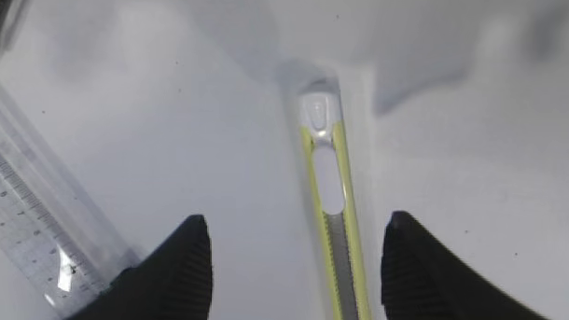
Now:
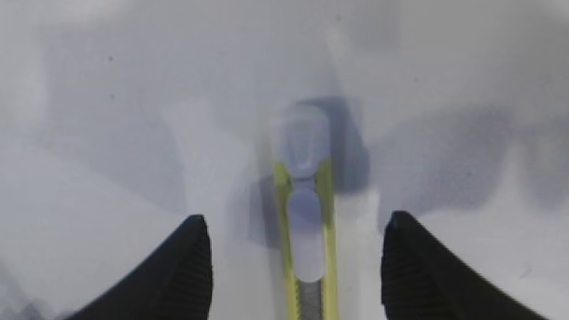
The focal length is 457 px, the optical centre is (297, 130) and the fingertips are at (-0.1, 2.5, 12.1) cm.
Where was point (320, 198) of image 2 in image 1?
[336, 152]
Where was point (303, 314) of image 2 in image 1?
[333, 242]
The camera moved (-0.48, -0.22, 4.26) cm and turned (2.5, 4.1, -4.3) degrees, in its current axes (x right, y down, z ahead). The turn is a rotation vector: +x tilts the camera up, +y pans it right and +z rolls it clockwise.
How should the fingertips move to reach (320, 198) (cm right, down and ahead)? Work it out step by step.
In image 1: (336, 152)
Lens distortion: small
Without the rotation = (336, 152) rotated by (-2.5, -4.1, 4.3) degrees = (301, 174)
Parallax in y = 174 - 198 = -24 px
Pixels from centre = 174 - 130 = 44 px
Depth = (focal length · move down - pixels from centre · move ahead) / parallax = (457 · (-0.22) - 44 · 4.26) / (-24) = (-100.54 - 187.44) / (-24) = -287.98 / (-24) = 12.0 cm
Right of the camera = (x - centre x) · depth / focal length = (320 - 297) · 12.0 / 457 = 0.6 cm
Down from the camera = (y - centre y) · depth / focal length = (198 - 130) · 12.0 / 457 = 1.8 cm
Offset = (right, down, depth) - fingertips = (0.6, 1.8, 12.0) - (-0.1, 2.5, 12.1) = (0.7, -0.7, -0.1) cm
Would closing now pinch that exact spot? yes
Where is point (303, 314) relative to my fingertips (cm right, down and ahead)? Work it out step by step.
In image 1: (333, 242)
Lens distortion: small
Without the rotation = (333, 242) rotated by (-2.5, -4.1, 4.3) degrees = (291, 264)
Parallax in y = 264 - 314 = -50 px
Pixels from centre = 264 - 130 = 134 px
Depth = (focal length · move down - pixels from centre · move ahead) / parallax = (457 · (-0.22) - 134 · 4.26) / (-50) = (-100.54 - 570.84) / (-50) = -671.38 / (-50) = 13.4 cm
Right of the camera = (x - centre x) · depth / focal length = (303 - 297) · 13.4 / 457 = 0.2 cm
Down from the camera = (y - centre y) · depth / focal length = (314 - 130) · 13.4 / 457 = 5.4 cm
Offset = (right, down, depth) - fingertips = (0.2, 5.4, 13.4) - (-0.1, 2.5, 12.1) = (0.3, 2.9, 1.3) cm
Would closing now pinch that exact spot? no
